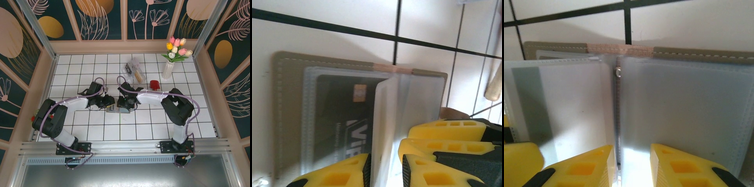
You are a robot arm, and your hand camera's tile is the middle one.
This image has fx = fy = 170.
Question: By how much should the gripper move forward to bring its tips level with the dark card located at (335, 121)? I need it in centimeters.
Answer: 1.5 cm

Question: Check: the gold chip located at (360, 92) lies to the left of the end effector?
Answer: yes

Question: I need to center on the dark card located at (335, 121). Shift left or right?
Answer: left

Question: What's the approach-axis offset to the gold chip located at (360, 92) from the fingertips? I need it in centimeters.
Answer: 2.9 cm

